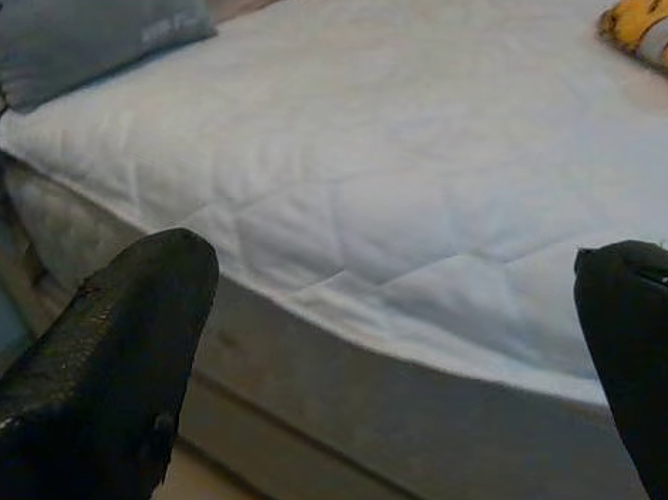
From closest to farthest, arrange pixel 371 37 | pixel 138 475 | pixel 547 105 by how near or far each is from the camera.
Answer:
pixel 138 475, pixel 547 105, pixel 371 37

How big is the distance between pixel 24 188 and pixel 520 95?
2.212ft

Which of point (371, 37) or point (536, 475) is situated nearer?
point (536, 475)

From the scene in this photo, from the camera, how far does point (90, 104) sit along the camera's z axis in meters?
0.837

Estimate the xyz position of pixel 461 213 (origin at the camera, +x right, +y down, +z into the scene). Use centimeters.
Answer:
(10.7, -3.1, 48.9)

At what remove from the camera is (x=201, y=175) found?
2.068 ft

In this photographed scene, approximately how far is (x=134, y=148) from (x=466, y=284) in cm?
45.5

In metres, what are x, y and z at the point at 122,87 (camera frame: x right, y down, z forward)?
(-0.323, -0.250, 0.889)

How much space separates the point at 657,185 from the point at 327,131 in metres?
0.336

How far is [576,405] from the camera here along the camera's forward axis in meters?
0.397

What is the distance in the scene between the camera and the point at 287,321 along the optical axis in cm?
55.5

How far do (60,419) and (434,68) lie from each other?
762 mm

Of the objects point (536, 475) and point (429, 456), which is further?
point (429, 456)

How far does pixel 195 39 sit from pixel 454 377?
85.3 centimetres

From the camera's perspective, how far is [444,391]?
18.70 inches

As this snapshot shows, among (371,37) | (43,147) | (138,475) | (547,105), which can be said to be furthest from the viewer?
(371,37)

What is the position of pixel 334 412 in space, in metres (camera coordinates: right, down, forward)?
(0.001, 0.165, 0.604)

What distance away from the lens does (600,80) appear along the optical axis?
0.642 m

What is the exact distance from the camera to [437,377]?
0.473m

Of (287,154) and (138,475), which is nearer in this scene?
(138,475)

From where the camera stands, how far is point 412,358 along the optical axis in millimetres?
459

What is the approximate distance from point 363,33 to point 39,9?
0.494 m

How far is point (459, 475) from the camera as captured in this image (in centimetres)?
52.8
